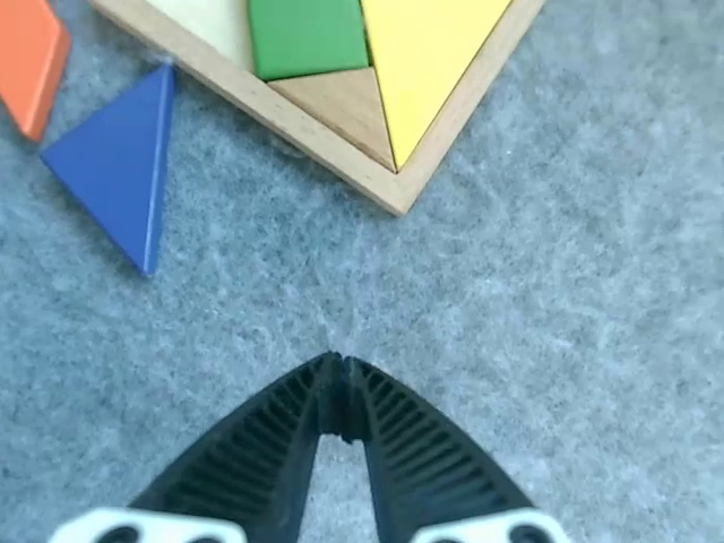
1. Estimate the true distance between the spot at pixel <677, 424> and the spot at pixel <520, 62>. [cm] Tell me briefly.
approx 14.0 cm
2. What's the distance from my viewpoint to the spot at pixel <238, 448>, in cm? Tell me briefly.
It's about 9.0 cm away.
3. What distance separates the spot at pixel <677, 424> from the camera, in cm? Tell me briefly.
Its depth is about 18.2 cm.
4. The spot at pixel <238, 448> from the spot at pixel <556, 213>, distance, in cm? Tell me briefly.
It's about 13.5 cm.
